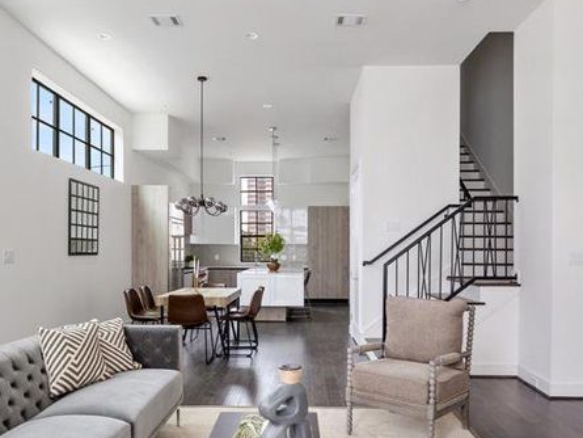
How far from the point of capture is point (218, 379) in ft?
15.6

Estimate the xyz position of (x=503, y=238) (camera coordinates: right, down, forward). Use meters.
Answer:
(2.42, 0.24, 5.43)

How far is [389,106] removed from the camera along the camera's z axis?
5868 millimetres

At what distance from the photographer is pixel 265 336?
727 centimetres

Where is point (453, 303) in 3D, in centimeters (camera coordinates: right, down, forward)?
(119, 63, 346)

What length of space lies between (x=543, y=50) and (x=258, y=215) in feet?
28.1

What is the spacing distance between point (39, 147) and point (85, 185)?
0.88 m

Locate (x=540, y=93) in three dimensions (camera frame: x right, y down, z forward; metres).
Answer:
(2.32, -1.14, 4.54)

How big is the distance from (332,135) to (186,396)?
6548mm

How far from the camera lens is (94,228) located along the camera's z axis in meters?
6.59

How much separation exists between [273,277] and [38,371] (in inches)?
237

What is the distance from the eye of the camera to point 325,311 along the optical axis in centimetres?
999

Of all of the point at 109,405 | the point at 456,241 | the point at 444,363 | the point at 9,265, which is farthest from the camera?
the point at 456,241

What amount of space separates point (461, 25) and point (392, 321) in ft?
10.0

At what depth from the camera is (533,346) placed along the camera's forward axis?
4483 millimetres

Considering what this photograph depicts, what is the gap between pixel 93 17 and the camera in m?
4.77

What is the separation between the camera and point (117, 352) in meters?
3.19

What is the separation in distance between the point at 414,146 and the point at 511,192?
5.69 ft

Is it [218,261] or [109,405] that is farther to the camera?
[218,261]

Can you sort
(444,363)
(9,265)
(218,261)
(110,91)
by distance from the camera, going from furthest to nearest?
(218,261) > (110,91) > (9,265) > (444,363)

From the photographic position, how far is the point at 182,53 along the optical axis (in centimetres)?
559

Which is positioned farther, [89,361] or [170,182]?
[170,182]

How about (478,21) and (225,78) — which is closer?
(478,21)
